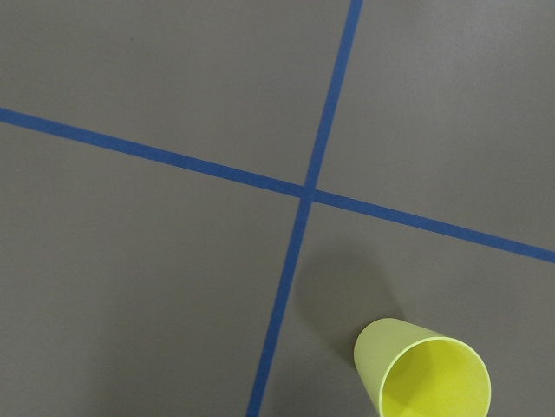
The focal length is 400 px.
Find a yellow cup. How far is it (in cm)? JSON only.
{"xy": [419, 373], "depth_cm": 32.3}
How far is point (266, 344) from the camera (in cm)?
32.3
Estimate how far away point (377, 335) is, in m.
0.301
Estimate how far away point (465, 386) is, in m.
0.289
